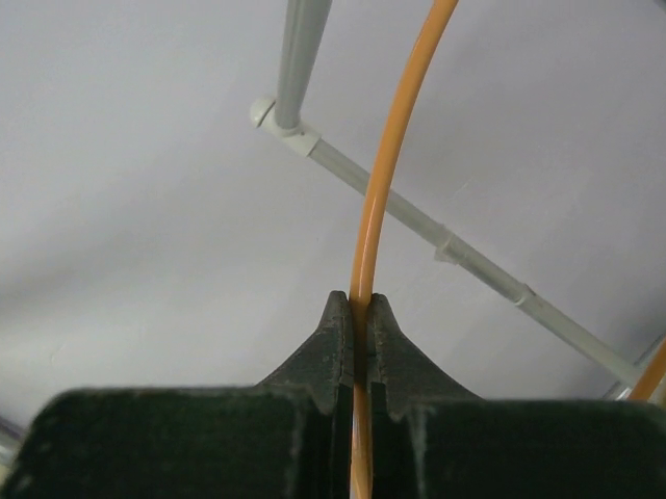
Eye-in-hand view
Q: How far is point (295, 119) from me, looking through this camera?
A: Close to 14.5 inches.
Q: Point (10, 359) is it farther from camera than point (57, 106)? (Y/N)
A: Y
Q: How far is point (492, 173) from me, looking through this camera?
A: The depth is 23.0 inches.
